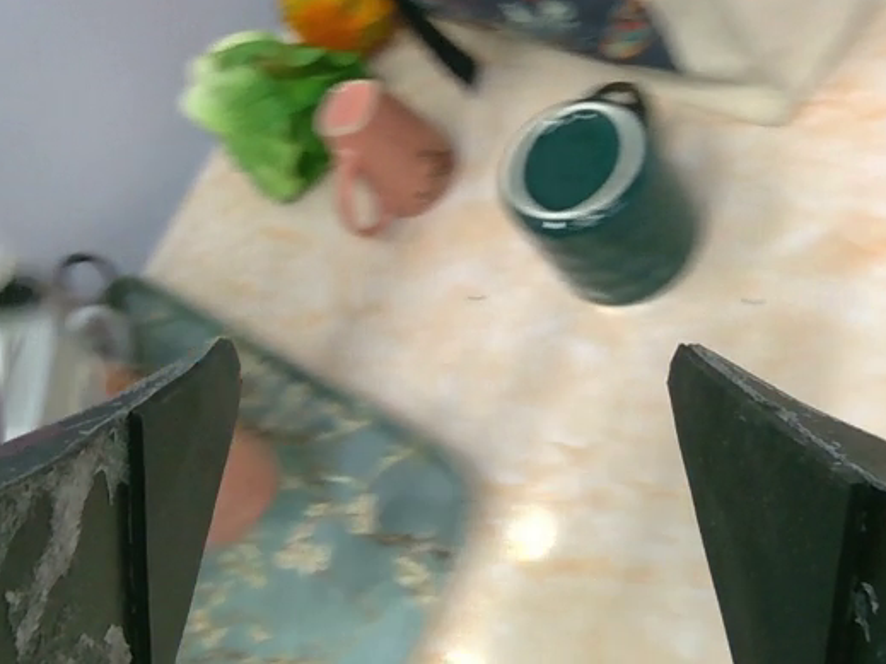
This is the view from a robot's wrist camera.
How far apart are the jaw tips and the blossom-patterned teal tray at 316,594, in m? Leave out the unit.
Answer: 0.335
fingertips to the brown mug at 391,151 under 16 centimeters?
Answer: no
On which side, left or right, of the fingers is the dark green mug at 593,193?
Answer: right
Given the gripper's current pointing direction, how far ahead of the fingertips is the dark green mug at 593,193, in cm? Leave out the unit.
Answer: 17.4
